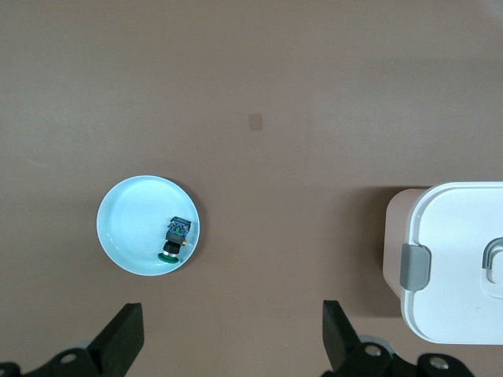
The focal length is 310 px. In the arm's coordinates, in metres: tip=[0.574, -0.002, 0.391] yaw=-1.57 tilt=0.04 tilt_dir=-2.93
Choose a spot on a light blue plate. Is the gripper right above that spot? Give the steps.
Light blue plate: at (137, 210)
Where the gripper would land: (246, 198)
Offset right in the picture ≈ -0.202 m
Offset up in the picture ≈ -0.017 m
Picture right, in the arm's axes = (cos(yaw), sin(yaw)) = (cos(-1.57), sin(-1.57)) = (0.001, -1.000)
Picture up, in the arm's axes = (-sin(yaw), cos(yaw)) = (1.000, 0.001)
Move = offset right × picture right + offset up × picture up = -0.202 × (0.001, -1.000) + (-0.017) × (1.000, 0.001) = (-0.017, 0.202) m
New position = tip + move = (0.574, -0.002) + (-0.017, 0.202) = (0.557, 0.200) m
Distance to move = √((-0.017)² + 0.202²) = 0.203 m
Lined up (within 0.02 m)? 0.203 ≥ 0.02, so no
